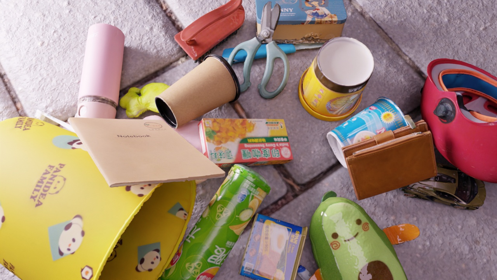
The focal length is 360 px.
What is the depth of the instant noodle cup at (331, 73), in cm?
62.4
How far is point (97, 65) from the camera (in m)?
0.610
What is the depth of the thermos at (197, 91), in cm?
60.9
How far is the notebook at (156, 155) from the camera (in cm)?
48.7
